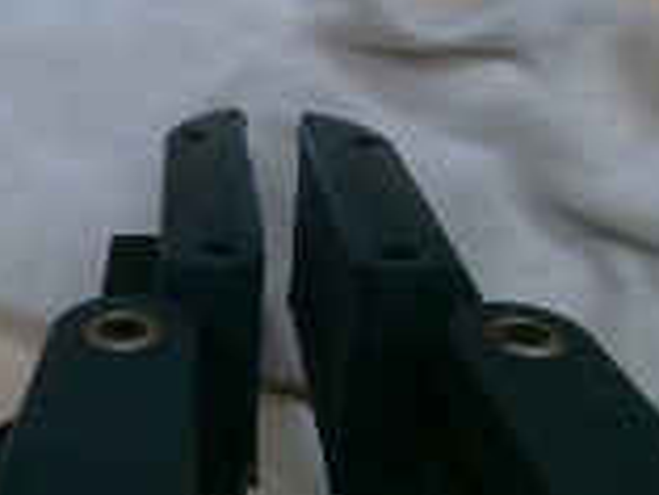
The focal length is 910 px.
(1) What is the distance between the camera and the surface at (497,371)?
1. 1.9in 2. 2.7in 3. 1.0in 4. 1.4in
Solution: 2.
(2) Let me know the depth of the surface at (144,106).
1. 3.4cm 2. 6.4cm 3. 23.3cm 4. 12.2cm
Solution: 4.
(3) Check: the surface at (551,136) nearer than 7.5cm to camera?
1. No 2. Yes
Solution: 1.
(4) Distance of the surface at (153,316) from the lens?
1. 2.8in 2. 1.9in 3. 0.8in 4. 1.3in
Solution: 1.
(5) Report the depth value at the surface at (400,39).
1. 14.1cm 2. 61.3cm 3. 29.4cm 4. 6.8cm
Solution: 1.
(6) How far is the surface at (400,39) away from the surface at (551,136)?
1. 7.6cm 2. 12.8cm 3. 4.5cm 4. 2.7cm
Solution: 4.
